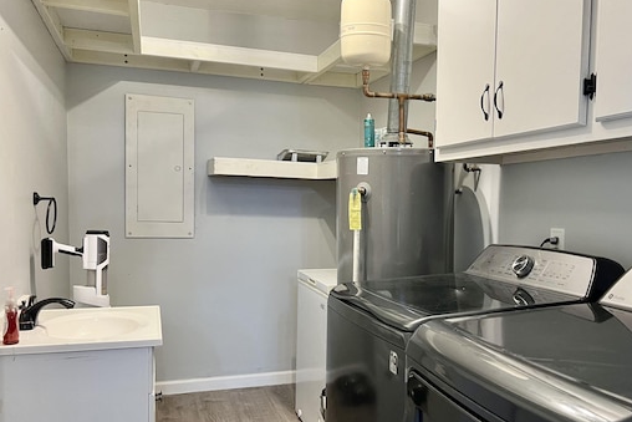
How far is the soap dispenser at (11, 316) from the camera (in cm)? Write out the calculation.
Edge pixels: (11, 288), (11, 345)
True size ≈ 18.3 cm
Size in pixels = 345 - 288 = 57 px
Focal length ≈ 560 px
Depth = focal length × true size / size in pixels = 560 × 18.3 / 57 = 179.8 cm
